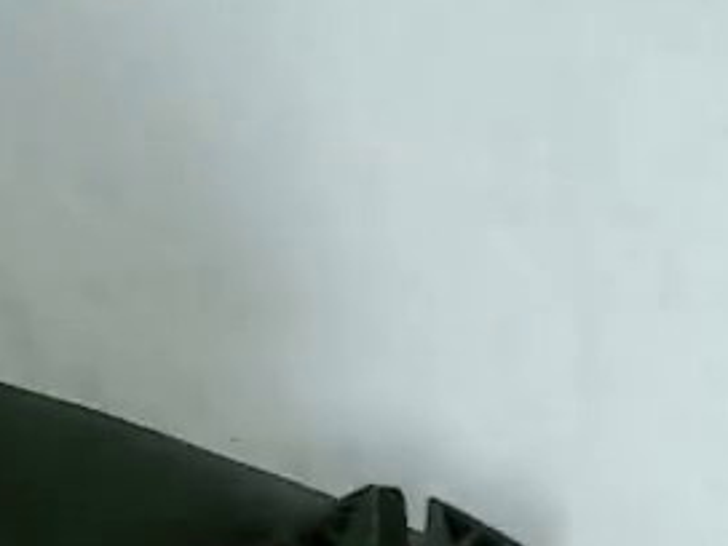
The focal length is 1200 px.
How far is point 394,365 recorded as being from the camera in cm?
15.8

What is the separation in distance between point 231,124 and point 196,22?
13mm

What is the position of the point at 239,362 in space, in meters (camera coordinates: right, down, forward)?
(-0.016, 0.012, 0.158)

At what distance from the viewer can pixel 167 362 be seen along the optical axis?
158 millimetres

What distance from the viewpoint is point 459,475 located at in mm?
158

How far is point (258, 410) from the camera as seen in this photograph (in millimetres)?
158

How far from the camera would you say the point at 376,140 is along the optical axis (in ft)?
0.519

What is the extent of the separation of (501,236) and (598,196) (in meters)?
0.014

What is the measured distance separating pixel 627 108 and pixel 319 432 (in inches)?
2.32

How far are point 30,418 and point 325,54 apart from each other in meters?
0.058

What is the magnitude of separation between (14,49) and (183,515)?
0.062 meters

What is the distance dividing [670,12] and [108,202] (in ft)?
0.252

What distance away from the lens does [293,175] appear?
0.519ft

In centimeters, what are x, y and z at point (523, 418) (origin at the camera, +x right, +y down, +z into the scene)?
(2.1, 1.9, 15.9)

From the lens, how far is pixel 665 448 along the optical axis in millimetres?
159

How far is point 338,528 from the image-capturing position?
12.7cm

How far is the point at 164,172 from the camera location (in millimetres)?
158

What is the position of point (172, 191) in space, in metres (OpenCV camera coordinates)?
(-0.024, -0.010, 0.158)
